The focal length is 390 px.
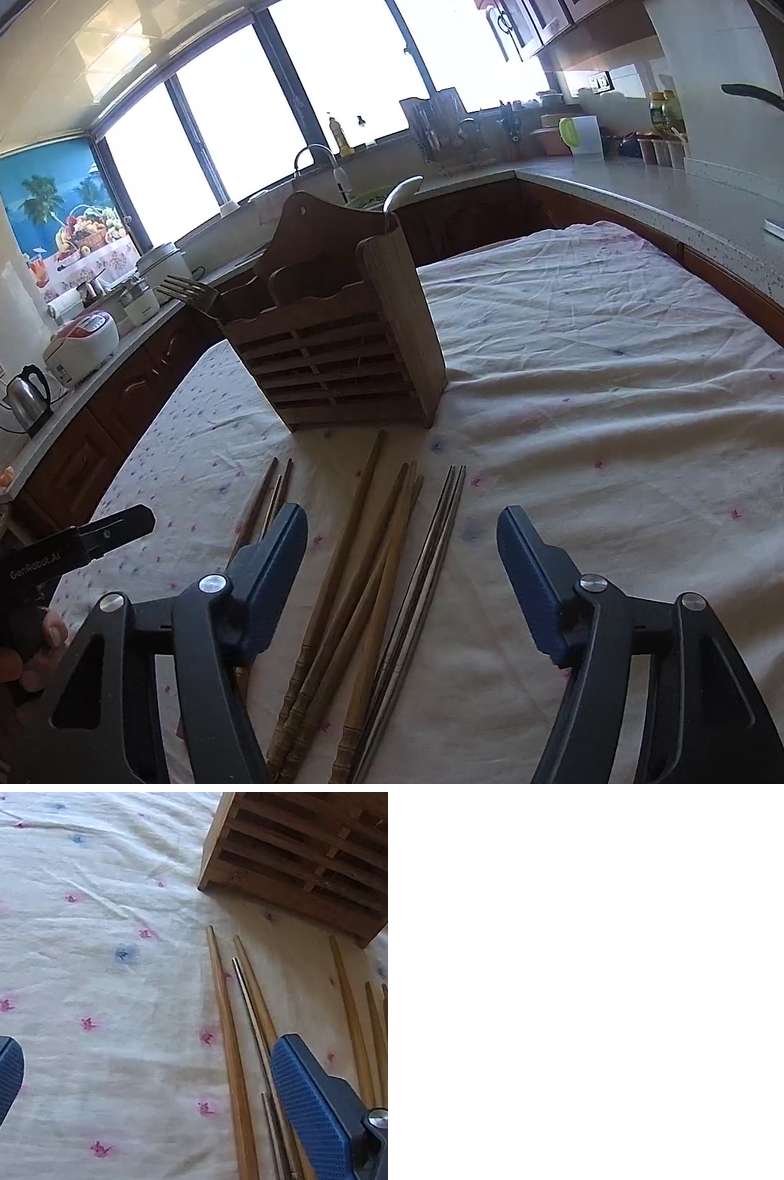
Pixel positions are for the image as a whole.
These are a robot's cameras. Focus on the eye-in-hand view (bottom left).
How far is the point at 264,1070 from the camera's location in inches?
7.57

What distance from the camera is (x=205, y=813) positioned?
31.1 cm

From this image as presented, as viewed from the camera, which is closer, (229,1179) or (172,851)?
(229,1179)

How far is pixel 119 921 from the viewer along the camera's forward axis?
21.2 centimetres

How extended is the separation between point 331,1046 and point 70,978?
0.483 ft

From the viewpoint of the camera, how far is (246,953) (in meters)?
0.23

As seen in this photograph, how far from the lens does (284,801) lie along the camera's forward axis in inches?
7.86

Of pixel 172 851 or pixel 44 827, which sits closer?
pixel 44 827

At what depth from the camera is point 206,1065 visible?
0.600 feet

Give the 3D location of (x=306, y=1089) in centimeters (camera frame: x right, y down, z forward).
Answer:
(2.9, 2.7, 9.7)

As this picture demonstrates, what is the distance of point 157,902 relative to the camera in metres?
0.23

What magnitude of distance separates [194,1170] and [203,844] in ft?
0.74

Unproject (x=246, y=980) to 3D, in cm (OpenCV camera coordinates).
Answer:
(2.9, -0.3, 22.0)

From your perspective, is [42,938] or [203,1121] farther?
[42,938]

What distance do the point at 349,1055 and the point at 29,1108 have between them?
173 millimetres

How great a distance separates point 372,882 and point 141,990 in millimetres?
165

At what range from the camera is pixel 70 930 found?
0.20 metres

